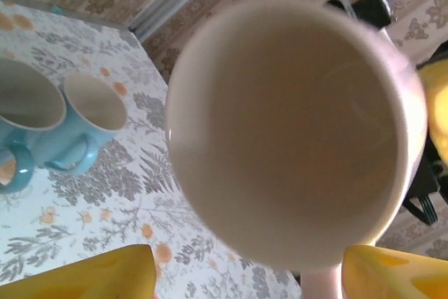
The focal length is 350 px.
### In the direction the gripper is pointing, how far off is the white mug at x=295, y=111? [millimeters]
67 mm

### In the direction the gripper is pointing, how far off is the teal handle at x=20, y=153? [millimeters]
183 mm

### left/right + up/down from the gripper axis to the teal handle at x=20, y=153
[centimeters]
Left by 20.4 cm and down by 7.1 cm

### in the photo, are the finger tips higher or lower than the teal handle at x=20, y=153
Lower

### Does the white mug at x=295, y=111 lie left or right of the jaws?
Right

